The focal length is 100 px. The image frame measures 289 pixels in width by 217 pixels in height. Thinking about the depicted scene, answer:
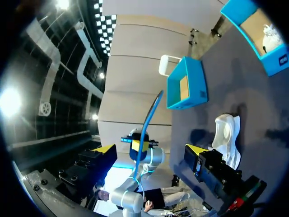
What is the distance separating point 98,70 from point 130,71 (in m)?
4.631

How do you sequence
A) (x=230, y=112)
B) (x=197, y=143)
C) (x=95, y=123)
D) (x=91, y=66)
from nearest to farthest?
1. (x=230, y=112)
2. (x=197, y=143)
3. (x=91, y=66)
4. (x=95, y=123)

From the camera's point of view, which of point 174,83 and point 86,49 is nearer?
point 174,83

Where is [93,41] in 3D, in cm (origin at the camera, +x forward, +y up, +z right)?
(334.3, 369.4, -307.6)

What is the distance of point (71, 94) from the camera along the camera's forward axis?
354.0cm

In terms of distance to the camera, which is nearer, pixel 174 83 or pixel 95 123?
pixel 174 83

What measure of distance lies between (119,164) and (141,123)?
44.25 inches

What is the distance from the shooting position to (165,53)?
1.848 m

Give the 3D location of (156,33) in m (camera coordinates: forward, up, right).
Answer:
(1.613, 1.739, 0.123)

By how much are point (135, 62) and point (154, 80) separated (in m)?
0.579

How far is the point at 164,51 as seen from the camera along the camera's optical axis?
5.999 ft

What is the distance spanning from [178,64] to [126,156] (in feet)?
6.750

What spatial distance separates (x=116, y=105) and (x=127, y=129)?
525 millimetres

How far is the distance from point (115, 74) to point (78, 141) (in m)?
5.055

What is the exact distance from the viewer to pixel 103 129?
1.681 m

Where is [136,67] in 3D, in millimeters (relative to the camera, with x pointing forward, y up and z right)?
(1869, 931, -298)

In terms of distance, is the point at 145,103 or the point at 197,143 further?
the point at 145,103

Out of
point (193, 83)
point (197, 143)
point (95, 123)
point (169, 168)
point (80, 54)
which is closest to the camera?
point (193, 83)

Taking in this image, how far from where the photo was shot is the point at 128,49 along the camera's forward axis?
1703 mm

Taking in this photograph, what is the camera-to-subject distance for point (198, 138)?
21.88 inches

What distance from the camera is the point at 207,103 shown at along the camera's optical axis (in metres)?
0.507

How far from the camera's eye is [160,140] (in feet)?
6.131

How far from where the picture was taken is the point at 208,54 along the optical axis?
18.08 inches
